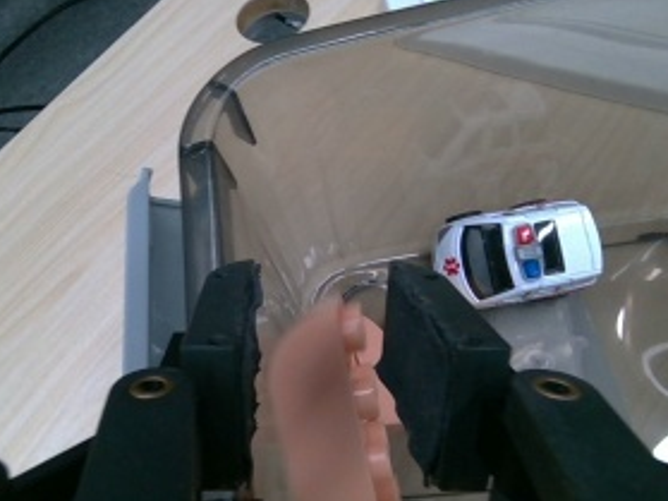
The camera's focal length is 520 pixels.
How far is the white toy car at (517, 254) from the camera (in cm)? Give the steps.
Actual span ≈ 3.7 cm
Edge pixels: (510, 213), (525, 300)
Span in pixels = √((525 - 510)² + (300 - 213)²) = 88 px
Distance from the camera = focal length · actual span / span in pixels = 520 · 3.7 / 88 = 21.9 cm
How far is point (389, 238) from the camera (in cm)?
25.7
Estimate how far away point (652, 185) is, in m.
0.254
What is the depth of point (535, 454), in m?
0.062
